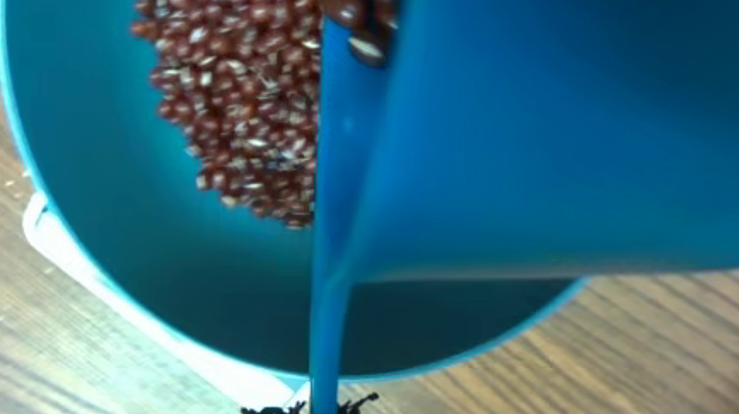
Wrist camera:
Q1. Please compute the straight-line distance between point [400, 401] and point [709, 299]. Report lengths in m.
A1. 0.139

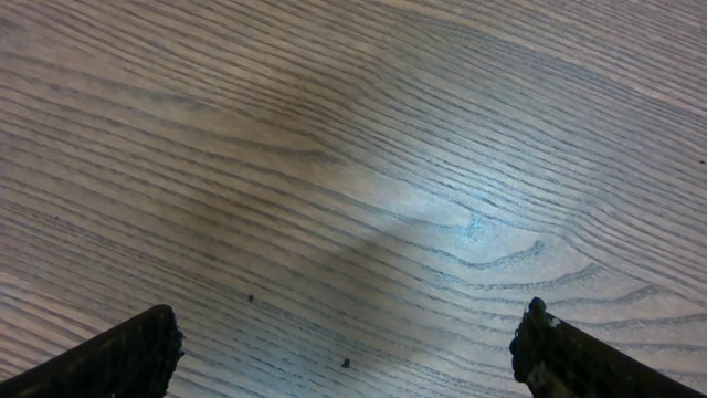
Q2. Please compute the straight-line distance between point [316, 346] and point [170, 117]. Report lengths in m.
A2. 0.138

